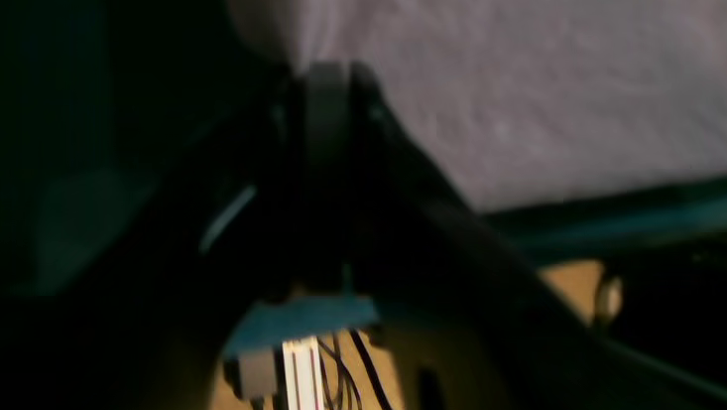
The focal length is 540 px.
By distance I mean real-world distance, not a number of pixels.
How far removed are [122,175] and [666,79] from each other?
18.0 centimetres

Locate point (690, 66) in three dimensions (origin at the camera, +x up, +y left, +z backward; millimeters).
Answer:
(49, -114, -194)

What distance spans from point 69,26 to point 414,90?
9.9cm

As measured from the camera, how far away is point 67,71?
0.137 m

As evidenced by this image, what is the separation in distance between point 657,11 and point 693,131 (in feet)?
0.144

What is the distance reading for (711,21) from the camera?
0.197 metres

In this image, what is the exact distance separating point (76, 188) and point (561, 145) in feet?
0.485

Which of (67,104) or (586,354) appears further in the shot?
(67,104)

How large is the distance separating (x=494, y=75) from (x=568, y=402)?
0.427 feet

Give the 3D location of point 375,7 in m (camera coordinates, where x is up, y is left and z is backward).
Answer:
(0.058, -0.003, -0.155)

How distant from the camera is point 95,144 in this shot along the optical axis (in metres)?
0.142

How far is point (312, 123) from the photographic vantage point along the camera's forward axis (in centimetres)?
9.8

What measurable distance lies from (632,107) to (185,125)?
146 mm

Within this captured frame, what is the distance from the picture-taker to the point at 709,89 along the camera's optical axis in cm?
19.7

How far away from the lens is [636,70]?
18.6cm

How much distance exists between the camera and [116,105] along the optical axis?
142 millimetres

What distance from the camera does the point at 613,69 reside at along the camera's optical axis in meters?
0.183

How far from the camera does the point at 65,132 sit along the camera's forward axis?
0.455ft

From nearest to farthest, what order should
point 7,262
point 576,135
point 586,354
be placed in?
point 586,354 < point 7,262 < point 576,135

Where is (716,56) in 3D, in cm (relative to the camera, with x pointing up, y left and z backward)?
(5.4, -12.5, -19.8)

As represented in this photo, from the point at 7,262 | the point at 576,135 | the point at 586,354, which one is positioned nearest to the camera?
the point at 586,354

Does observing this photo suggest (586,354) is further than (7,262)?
No
